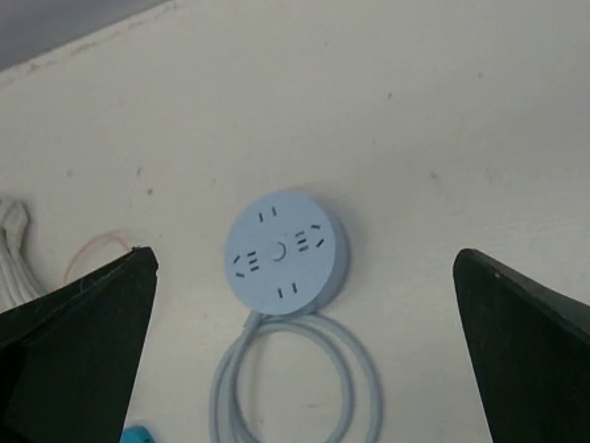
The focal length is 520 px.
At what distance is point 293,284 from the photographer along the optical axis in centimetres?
40.8

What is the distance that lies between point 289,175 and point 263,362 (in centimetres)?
16.2

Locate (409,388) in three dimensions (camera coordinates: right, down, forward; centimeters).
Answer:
(8.7, 12.5, 39.4)

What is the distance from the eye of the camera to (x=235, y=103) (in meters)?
0.49

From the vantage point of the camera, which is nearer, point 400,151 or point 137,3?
point 400,151

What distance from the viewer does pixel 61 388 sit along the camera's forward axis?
96 mm

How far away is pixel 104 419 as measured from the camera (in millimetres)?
116

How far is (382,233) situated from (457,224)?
60 millimetres

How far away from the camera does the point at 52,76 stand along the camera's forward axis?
1.939ft

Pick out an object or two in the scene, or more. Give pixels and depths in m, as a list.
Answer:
- round socket [305,258]: 0.409 m

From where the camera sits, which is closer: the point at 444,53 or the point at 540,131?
the point at 540,131

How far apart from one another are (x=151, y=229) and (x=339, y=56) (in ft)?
0.79

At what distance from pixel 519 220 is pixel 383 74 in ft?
0.55

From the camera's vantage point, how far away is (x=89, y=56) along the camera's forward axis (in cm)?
57.6

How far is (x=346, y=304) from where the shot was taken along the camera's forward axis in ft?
1.39

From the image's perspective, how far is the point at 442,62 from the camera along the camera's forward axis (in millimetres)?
429

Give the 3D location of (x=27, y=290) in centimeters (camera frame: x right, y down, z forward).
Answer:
(-26.6, 6.8, 52.3)

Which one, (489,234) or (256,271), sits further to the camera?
(256,271)
